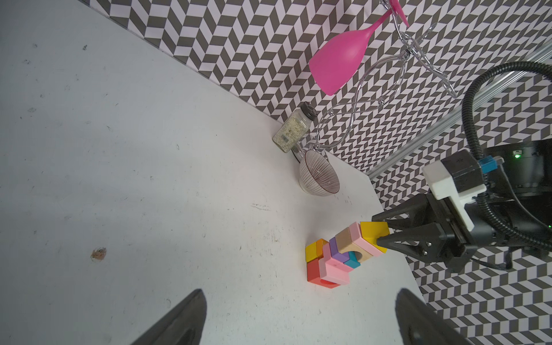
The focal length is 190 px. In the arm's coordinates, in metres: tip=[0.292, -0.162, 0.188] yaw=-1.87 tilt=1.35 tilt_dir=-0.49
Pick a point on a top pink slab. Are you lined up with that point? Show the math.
Top pink slab: pixel (362, 242)
Where the gripper would land, going straight down: below the image
Gap right in the image ~ 0.174 m
Gap up in the image ~ 0.126 m
Image right, in the arm's axes = (cos(yaw), sin(yaw)) = (cos(-1.87), sin(-1.87)) = (-0.295, -0.956)
Image up, in the arm's axes = (-sin(yaw), cos(yaw)) = (0.956, -0.295)
Move = gap right * image right + gap up * image up = 0.174 * (-0.295, -0.956) + 0.126 * (0.956, -0.295) = (0.069, -0.204) m
New position = tip + move = (0.292, -0.162) + (0.069, -0.204) = (0.361, -0.366) m
Distance to move = sqrt(0.069**2 + (-0.204)**2) = 0.215 m
Lined up (within 0.02 m)? 0.215 >= 0.02, so no
